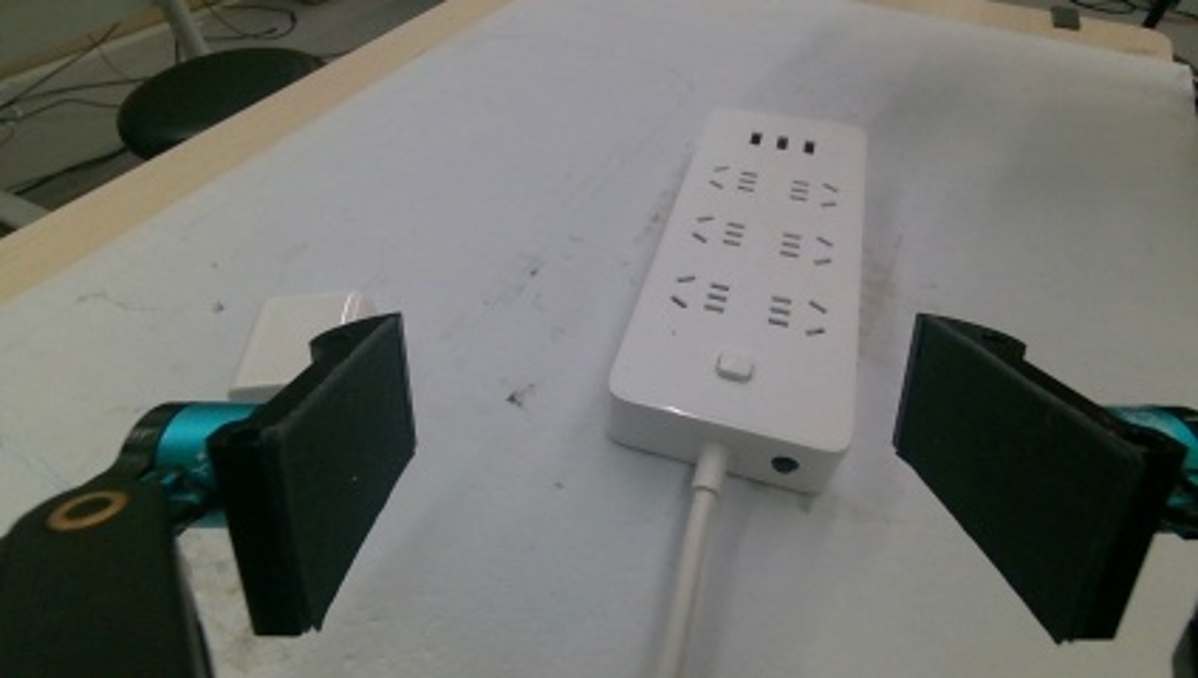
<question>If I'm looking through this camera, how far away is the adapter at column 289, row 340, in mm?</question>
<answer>262 millimetres</answer>
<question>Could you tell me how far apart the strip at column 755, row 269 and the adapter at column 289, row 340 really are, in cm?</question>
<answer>20.1 centimetres</answer>
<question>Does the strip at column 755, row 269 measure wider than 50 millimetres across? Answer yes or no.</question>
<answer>yes</answer>
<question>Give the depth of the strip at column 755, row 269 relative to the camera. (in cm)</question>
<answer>26.1 centimetres</answer>
